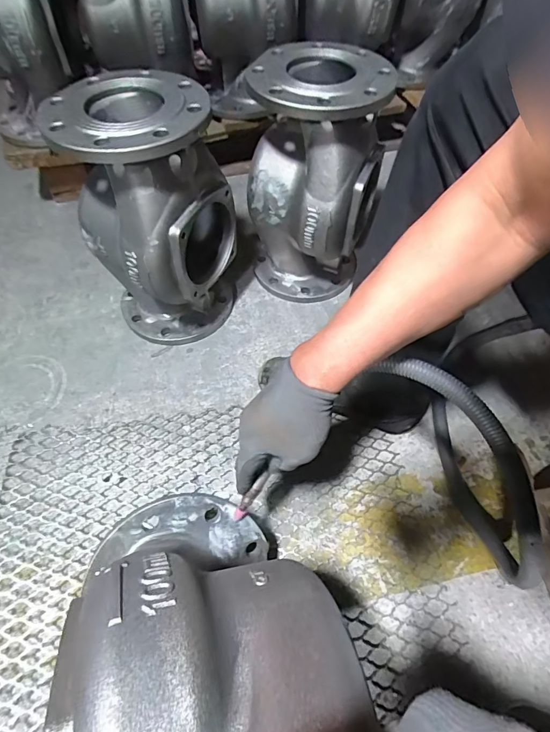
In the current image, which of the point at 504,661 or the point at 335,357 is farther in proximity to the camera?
the point at 504,661

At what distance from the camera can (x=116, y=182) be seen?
1.727ft

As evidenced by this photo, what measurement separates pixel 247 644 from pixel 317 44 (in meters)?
0.768

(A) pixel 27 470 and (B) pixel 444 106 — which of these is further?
(A) pixel 27 470

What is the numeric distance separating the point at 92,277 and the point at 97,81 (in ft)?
1.312

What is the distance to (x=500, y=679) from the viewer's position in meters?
0.490

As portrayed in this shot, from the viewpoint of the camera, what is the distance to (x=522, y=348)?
77.5 cm

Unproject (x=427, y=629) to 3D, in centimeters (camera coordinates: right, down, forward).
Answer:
(19.2, 33.3, 51.3)

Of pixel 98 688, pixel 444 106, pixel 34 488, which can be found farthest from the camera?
pixel 34 488

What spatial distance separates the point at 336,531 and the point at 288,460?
24.0cm

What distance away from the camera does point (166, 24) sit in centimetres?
73.0

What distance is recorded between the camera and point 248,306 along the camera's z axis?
830mm

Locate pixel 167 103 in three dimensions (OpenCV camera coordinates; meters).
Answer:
(-0.135, -0.332, 0.516)

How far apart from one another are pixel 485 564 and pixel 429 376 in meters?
0.329

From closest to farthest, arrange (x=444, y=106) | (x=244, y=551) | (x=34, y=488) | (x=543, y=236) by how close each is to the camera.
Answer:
(x=543, y=236) < (x=444, y=106) < (x=244, y=551) < (x=34, y=488)

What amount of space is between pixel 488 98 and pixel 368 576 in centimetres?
55.1

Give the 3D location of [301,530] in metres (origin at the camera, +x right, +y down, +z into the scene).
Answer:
(0.037, 0.234, 0.575)

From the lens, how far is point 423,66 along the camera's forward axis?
1049 mm

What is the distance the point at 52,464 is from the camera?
1.996 ft

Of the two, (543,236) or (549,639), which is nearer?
(543,236)

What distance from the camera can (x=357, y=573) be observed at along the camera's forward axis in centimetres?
54.8

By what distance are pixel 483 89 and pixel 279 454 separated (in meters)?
0.371

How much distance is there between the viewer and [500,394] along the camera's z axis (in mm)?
705
